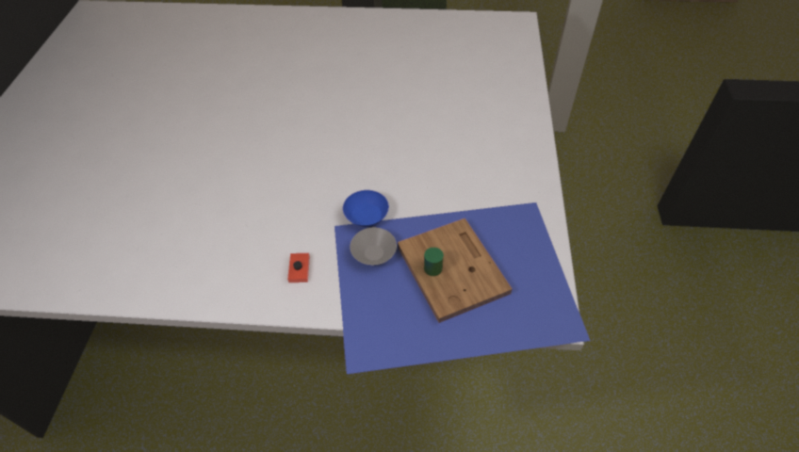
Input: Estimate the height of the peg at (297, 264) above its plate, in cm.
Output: 0.9 cm
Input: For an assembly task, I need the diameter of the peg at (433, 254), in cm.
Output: 4.0 cm
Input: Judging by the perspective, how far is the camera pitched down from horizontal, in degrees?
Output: 51 degrees
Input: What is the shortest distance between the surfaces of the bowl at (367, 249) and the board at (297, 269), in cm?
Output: 9.2 cm
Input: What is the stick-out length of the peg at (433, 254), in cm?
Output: 5.0 cm
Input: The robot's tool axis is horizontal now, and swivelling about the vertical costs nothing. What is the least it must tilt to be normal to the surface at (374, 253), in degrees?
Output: 89 degrees
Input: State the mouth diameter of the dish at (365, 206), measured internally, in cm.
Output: 10.4 cm
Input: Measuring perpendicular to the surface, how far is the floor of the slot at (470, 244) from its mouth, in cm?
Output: 0.9 cm
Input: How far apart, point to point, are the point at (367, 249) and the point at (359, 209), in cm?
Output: 11.8 cm
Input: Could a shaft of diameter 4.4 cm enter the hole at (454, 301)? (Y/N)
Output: N
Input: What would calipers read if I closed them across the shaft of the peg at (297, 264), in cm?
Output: 1.9 cm
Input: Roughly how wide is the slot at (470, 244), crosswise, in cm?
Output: 1.8 cm
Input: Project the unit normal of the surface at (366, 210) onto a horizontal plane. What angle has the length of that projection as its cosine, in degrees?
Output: 90 degrees
